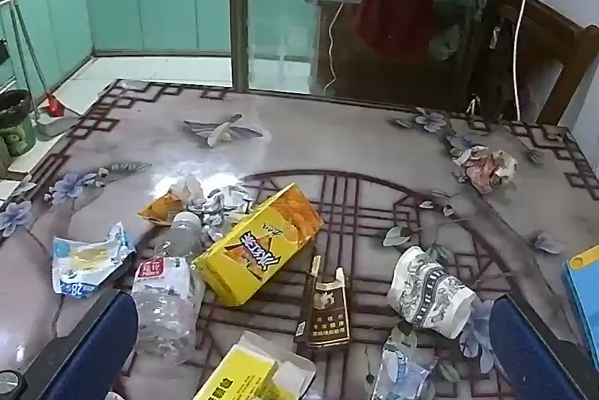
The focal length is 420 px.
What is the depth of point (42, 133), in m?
1.891
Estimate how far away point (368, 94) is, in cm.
122.5
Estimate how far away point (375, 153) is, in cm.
61.1
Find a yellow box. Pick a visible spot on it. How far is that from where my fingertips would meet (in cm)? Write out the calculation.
Where the fingertips would meet: at (310, 289), depth: about 12.9 cm
Yellow box: at (275, 229), depth: about 41.6 cm
Ahead = object depth - fingertip depth = 41.6 - 12.9 = 28.7 cm
Right of the fingertips: about -3.3 cm
Down from the fingertips: about 2.0 cm
Distance = sqrt(ahead^2 + right^2 + down^2) = sqrt(28.7^2 + (-3.3)^2 + 2.0^2) = 29.0 cm
